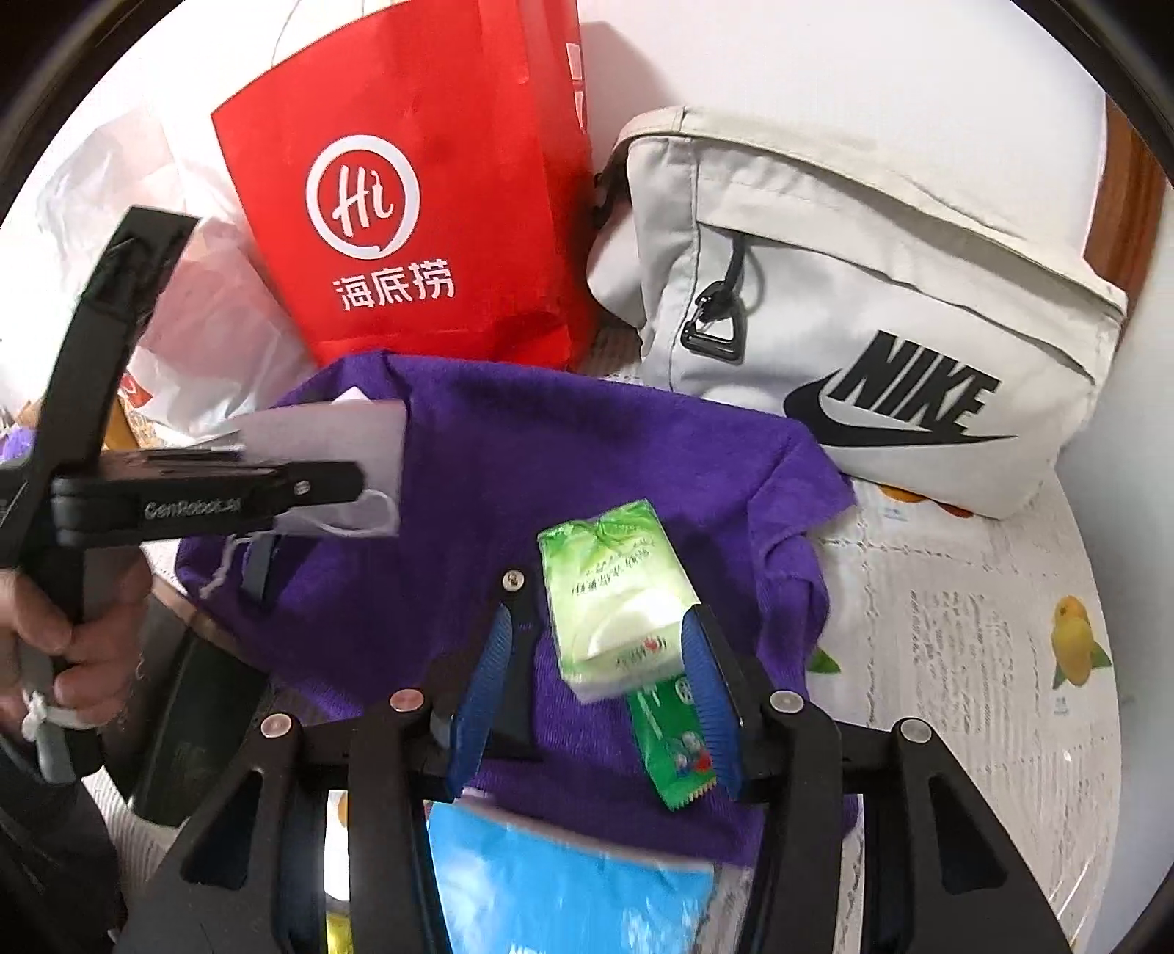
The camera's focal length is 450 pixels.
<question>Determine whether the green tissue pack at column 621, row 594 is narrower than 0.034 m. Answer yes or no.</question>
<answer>no</answer>
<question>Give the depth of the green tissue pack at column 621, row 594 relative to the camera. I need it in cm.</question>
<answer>It's 15.7 cm away.</answer>
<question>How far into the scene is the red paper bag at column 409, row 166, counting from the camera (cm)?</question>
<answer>Roughly 18.1 cm from the viewpoint.</answer>
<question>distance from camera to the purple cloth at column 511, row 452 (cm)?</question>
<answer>It's 26.4 cm away.</answer>
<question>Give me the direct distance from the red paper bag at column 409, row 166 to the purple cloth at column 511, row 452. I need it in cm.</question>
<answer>~18.2 cm</answer>
